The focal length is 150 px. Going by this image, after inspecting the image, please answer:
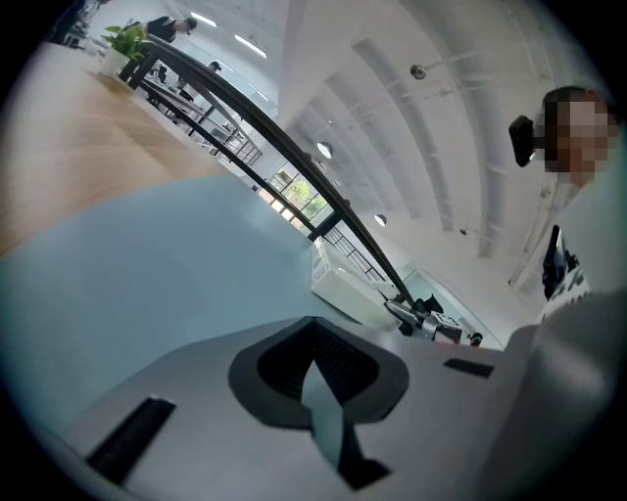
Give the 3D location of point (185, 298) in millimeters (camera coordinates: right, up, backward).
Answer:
(-97, -39, -89)

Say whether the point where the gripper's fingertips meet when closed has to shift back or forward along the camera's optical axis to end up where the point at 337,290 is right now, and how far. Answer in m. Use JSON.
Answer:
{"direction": "forward", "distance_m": 0.167}

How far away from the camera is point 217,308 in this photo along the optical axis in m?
0.11

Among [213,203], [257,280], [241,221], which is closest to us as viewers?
[257,280]

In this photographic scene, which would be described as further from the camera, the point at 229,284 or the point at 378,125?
the point at 378,125

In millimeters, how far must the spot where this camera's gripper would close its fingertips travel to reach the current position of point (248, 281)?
102

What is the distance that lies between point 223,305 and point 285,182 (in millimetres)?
6021

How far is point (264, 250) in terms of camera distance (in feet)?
0.83

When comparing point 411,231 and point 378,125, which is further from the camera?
point 411,231

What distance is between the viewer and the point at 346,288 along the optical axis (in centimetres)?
27.7

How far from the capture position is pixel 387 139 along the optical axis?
9.357 feet

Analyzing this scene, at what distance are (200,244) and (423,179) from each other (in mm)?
4387

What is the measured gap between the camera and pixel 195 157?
29.1cm

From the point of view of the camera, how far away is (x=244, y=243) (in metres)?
0.22

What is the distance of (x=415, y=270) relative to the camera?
4765mm

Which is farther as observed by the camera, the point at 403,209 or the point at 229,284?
the point at 403,209

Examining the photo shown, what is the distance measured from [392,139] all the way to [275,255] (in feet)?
13.30

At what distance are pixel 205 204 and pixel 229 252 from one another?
0.10 metres

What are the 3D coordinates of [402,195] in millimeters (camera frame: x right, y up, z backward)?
(2750, 1645, -4039)

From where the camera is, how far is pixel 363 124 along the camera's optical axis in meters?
2.95

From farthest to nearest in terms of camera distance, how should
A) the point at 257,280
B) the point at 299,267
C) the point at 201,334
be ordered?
the point at 299,267 → the point at 257,280 → the point at 201,334

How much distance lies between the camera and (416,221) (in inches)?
172.14

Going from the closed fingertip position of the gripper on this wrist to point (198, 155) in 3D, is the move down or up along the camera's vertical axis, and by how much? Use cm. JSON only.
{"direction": "up", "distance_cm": 31.8}

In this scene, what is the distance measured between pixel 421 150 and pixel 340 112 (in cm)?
225.6

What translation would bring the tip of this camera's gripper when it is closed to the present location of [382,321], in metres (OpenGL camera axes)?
(0.170, -0.135, -0.227)

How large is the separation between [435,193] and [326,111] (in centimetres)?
366.0

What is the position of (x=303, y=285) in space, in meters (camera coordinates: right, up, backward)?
(-0.019, -0.070, -0.273)
